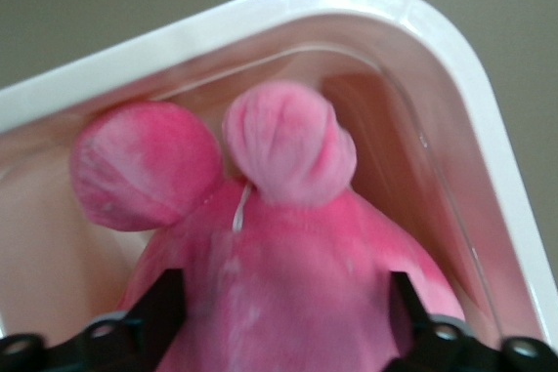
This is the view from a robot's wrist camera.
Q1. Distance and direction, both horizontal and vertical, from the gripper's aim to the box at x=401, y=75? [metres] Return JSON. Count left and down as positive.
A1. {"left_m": -0.053, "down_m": -0.091}

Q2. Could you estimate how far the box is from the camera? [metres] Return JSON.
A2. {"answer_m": 0.186}

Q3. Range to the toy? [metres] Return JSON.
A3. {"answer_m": 0.151}

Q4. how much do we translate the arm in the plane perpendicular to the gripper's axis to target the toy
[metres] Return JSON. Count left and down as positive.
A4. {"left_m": 0.000, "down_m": -0.017}

